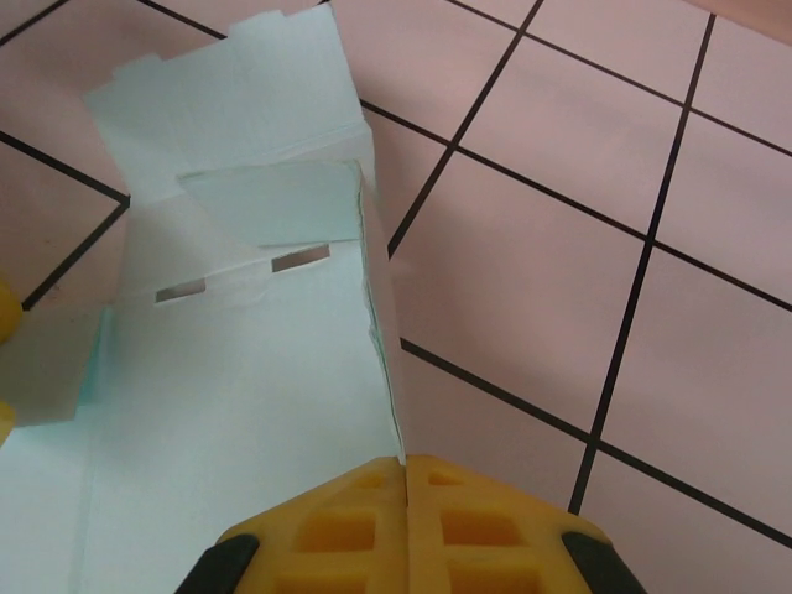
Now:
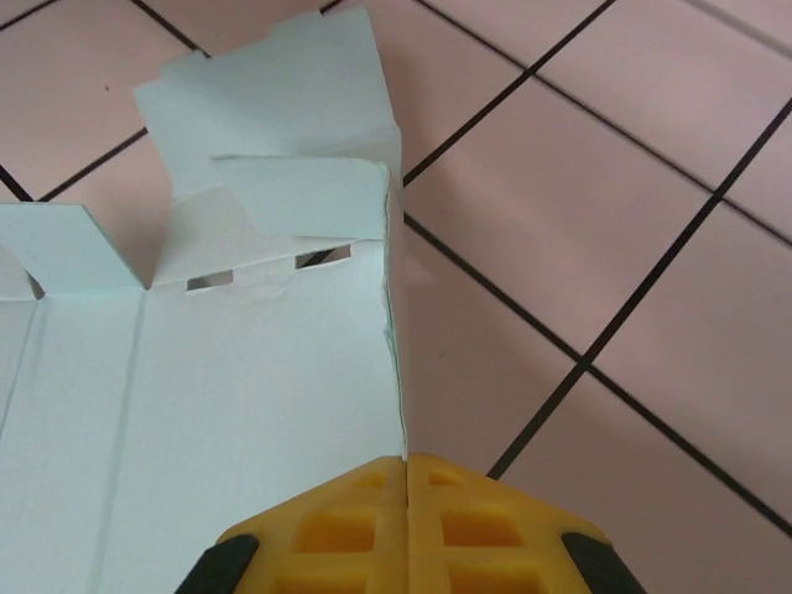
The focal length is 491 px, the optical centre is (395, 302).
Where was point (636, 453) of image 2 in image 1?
[409, 386]
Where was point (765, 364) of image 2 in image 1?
[510, 281]
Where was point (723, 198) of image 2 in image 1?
[458, 147]
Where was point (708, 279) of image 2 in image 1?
[453, 218]
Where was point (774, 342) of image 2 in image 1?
[514, 261]
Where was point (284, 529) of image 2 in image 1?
on the gripper
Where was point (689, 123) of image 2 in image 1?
[421, 86]
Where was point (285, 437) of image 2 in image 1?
[37, 464]
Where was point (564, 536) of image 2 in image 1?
on the gripper
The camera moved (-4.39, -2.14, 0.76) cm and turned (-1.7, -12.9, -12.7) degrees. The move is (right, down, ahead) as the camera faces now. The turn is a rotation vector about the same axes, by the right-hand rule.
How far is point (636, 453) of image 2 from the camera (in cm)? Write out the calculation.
Same point in image 1: (409, 386)
Lens distortion: small
Without the rotation = (409, 386) rotated by (1.7, 12.9, 12.7) degrees = (503, 387)
Shift in x = 503 − 636 = -133 px
Pixels from centre = 503 − 395 = 108 px
Depth = (focal length × move right − pixels from centre × move ahead) ÷ shift = (491 × (-4.39) − 108 × 0.76) ÷ (-133) = (-2155.49 − 82.08) ÷ (-133) = -2237.57 ÷ (-133) = 16.8 cm
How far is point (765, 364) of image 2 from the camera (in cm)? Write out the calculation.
Same point in image 1: (510, 281)
Lens distortion: small
Without the rotation = (510, 281) rotated by (1.7, 12.9, 12.7) degrees = (638, 305)
Shift in x = 638 − 765 = -127 px
Pixels from centre = 638 − 395 = 243 px
Depth = (focal length × move right − pixels from centre × move ahead) ÷ shift = (491 × (-4.39) − 243 × 0.76) ÷ (-127) = (-2155.49 − 184.68) ÷ (-127) = -2340.17 ÷ (-127) = 18.4 cm
